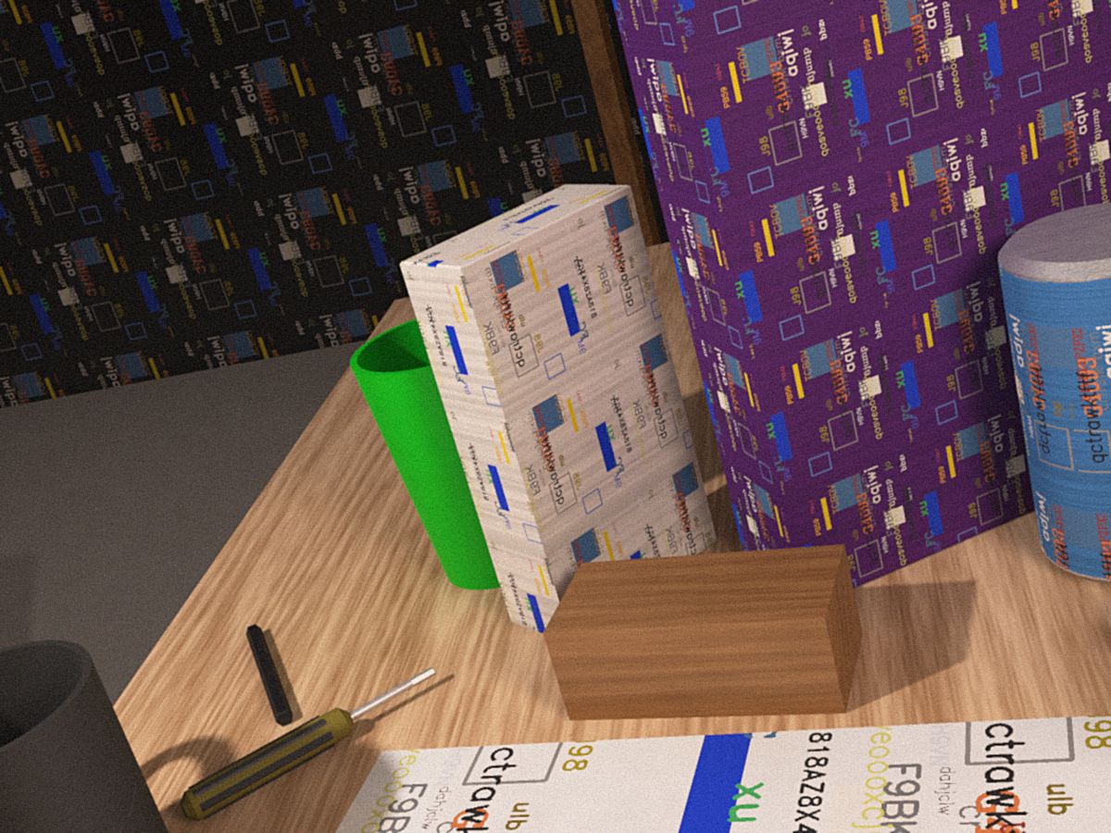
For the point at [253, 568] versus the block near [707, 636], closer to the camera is the block near [707, 636].
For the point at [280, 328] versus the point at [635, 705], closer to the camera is the point at [635, 705].
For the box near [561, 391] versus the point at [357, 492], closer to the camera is the box near [561, 391].
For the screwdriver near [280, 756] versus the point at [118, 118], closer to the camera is the screwdriver near [280, 756].
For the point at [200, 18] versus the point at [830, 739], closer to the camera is the point at [830, 739].
